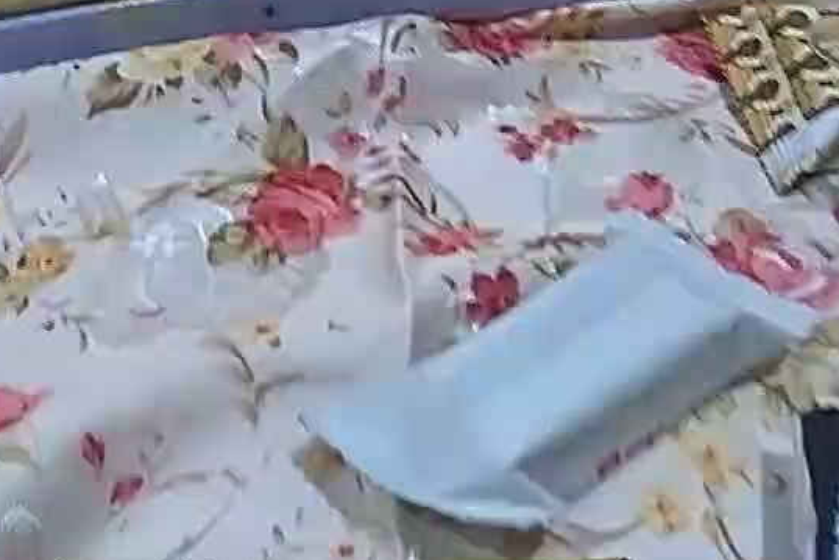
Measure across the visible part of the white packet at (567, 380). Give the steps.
Physical size: about 2.9 cm
Edge pixels: (520, 304), (616, 459)
Apparent size = sqrt((616 - 520)^2 + (459 - 304)^2) = 182 px
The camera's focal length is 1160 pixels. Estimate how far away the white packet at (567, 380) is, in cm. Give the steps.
Distance from the camera = focal length * physical size / apparent size = 1160 * 2.9 / 182 = 18.5 cm
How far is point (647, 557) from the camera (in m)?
0.18
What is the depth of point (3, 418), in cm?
18.5
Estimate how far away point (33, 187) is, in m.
0.22
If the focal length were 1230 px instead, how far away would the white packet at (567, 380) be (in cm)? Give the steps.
Distance from the camera = focal length * physical size / apparent size = 1230 * 2.9 / 182 = 19.6 cm
